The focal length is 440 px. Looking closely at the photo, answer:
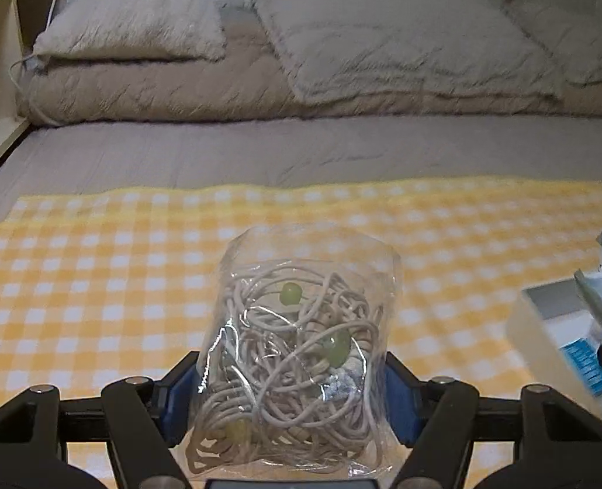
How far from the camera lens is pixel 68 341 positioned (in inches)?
13.11

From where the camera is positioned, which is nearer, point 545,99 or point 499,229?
point 499,229

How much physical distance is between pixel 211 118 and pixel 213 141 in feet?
0.281

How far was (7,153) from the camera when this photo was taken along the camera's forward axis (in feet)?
2.083

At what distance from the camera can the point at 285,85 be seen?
0.787 metres

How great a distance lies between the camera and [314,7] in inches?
34.06

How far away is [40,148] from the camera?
653 millimetres

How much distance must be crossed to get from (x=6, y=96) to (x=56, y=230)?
45.9cm

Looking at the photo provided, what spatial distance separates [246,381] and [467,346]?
296mm

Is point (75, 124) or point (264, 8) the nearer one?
point (75, 124)

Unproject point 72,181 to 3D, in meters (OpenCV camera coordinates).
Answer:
(-0.325, -0.092, 0.558)

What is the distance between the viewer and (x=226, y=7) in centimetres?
92.2

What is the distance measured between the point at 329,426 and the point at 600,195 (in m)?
0.713

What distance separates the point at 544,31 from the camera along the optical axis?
39.75 inches

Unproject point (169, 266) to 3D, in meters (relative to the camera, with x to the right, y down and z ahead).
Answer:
(-0.134, 0.022, 0.433)

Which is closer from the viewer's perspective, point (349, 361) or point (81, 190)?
point (349, 361)

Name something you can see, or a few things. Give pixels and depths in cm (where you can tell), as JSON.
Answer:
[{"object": "white box", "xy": [554, 319]}, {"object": "yellow checked cloth", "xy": [88, 271], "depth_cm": 41.0}]

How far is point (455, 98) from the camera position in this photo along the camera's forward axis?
0.867 metres
